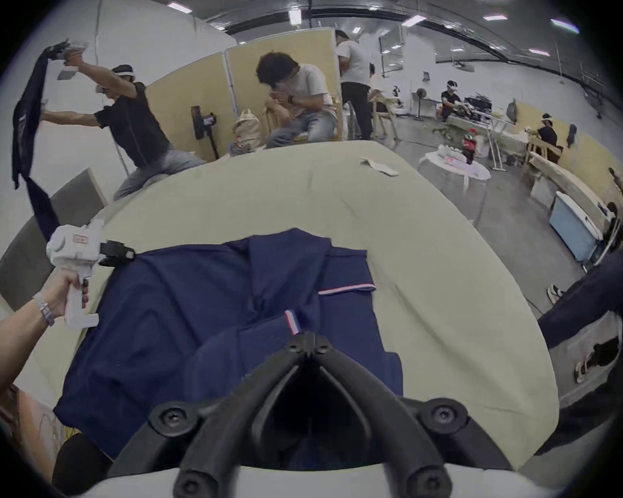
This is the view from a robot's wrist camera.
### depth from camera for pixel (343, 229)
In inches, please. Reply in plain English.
Relative to the camera, pixel (343, 229) sits at a depth of 13.5 in.

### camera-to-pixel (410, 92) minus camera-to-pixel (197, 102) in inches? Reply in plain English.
Compared with pixel (197, 102), pixel (410, 92) is farther from the lens by 140.9 in.

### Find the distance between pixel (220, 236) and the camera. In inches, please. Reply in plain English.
Relative to the camera, pixel (220, 236) sits at a depth of 14.4 in.

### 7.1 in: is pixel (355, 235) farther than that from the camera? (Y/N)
Y

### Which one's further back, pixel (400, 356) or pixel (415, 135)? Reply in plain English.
Of pixel (400, 356) and pixel (415, 135), the more distant from the viewpoint is pixel (415, 135).

